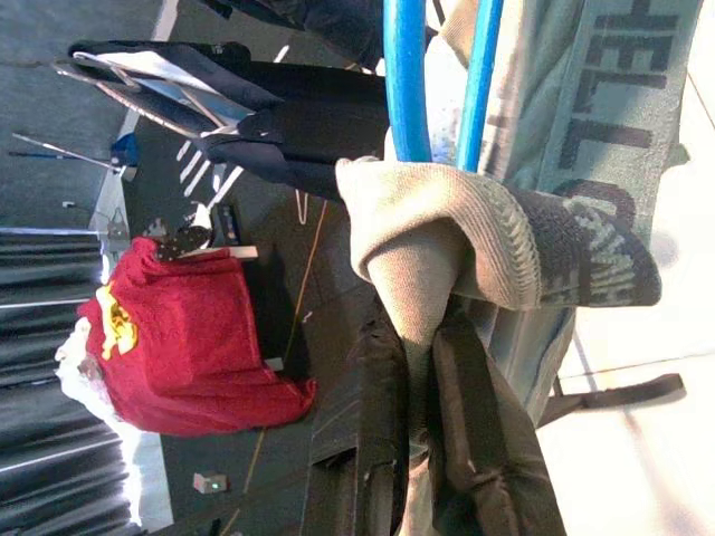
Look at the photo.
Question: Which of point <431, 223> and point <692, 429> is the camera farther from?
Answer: Point <692, 429>.

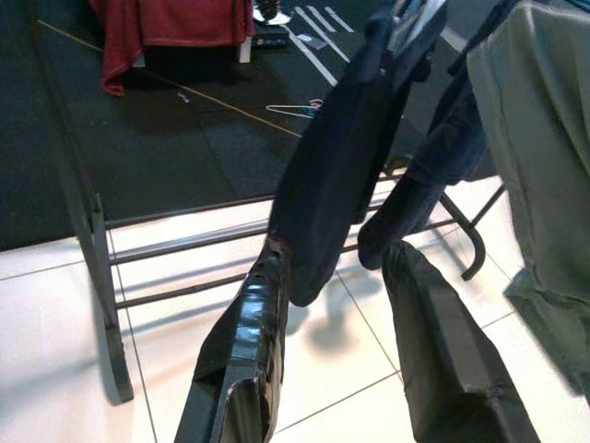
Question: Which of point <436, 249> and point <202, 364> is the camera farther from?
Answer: Point <436, 249>.

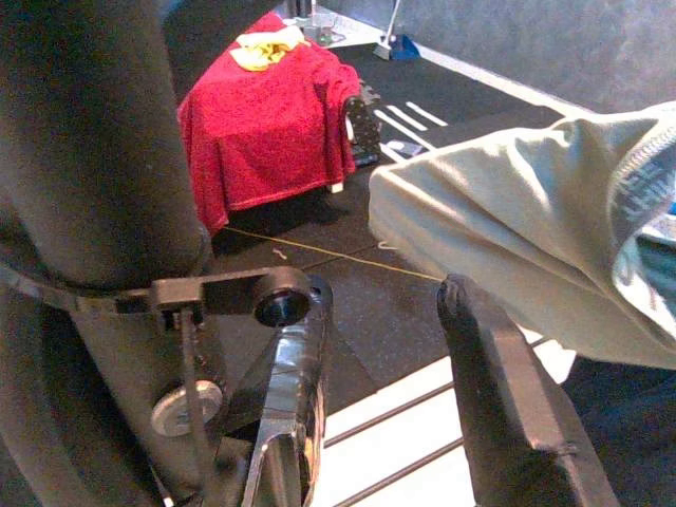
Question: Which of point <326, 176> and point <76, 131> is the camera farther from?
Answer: Point <326, 176>.

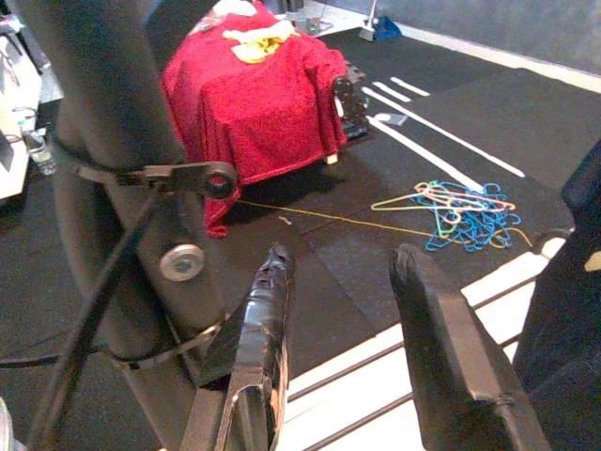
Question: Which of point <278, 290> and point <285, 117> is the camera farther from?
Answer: Point <285, 117>.

